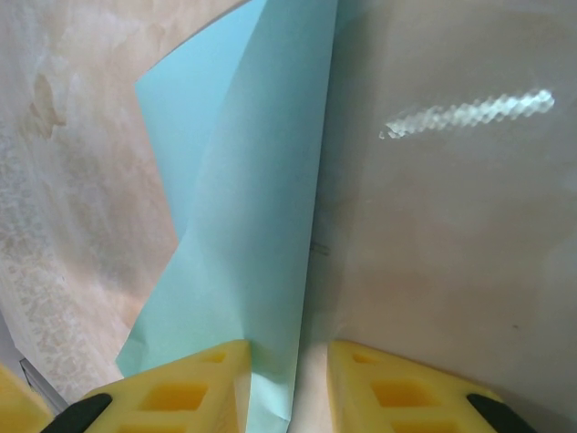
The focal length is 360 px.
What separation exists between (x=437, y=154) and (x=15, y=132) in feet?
0.833

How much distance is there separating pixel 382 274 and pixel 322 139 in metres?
0.031

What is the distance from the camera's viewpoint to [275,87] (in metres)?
0.075

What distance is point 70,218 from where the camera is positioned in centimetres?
19.8

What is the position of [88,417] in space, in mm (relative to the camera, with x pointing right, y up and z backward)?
(-32, -33, -57)

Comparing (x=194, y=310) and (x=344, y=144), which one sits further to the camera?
(x=194, y=310)

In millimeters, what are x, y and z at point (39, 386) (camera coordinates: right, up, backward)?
(-381, -259, -539)

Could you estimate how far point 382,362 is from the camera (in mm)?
76

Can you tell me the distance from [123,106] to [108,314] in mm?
133

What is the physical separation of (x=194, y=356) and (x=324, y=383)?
3.8 centimetres

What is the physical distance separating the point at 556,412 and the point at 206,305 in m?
0.094

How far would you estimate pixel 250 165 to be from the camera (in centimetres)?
8.6

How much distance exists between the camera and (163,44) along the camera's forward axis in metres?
0.100

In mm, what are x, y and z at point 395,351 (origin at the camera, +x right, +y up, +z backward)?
(24, -30, -78)

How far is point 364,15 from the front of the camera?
0.204 ft

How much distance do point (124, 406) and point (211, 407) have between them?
0.59 inches

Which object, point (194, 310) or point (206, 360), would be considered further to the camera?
point (194, 310)

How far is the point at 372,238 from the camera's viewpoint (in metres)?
0.074

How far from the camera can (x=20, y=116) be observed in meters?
0.203

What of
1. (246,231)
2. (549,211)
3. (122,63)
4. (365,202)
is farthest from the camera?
(122,63)

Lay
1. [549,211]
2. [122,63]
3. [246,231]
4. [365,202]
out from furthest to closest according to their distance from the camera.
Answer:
[122,63], [246,231], [365,202], [549,211]

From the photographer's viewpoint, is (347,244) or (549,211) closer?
(549,211)

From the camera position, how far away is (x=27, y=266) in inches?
12.46
